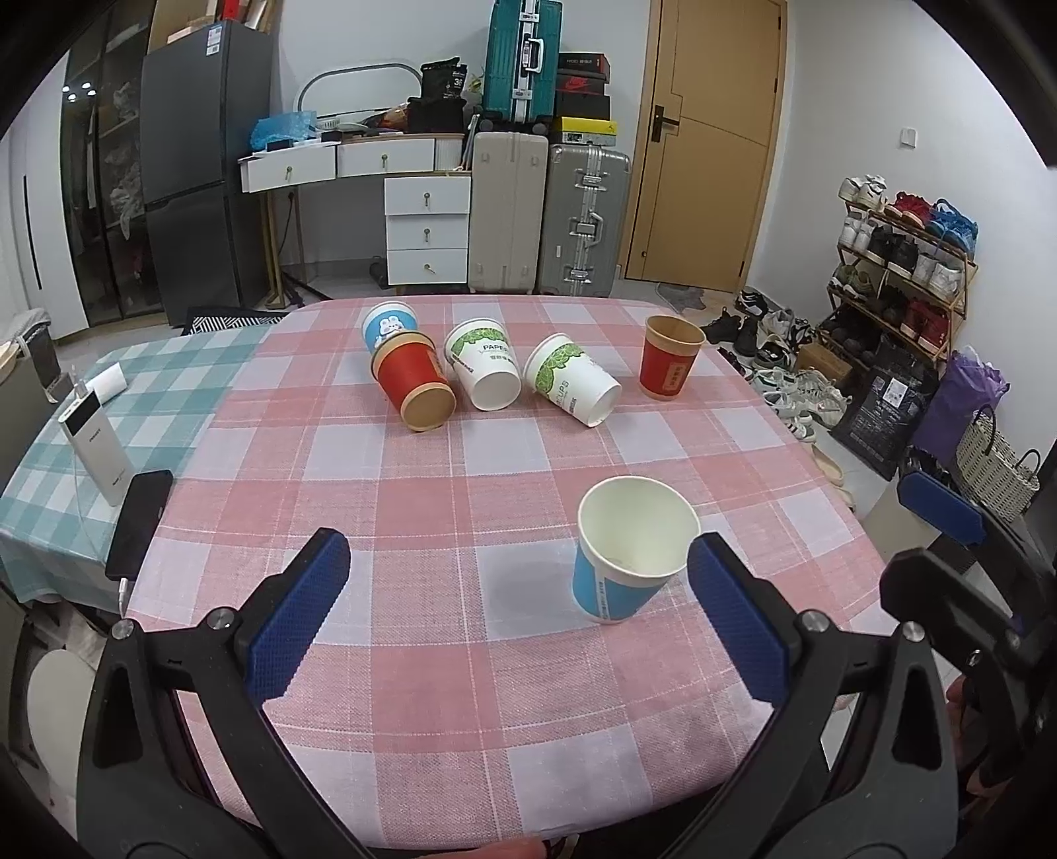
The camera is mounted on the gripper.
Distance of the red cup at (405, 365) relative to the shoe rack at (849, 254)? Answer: ~216.1 cm
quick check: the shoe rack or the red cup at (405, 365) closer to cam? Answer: the red cup
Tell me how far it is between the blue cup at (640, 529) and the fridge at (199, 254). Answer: ~209.3 cm
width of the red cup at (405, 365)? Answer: ~6.1 cm
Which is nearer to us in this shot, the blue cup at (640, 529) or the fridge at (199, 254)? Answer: the blue cup
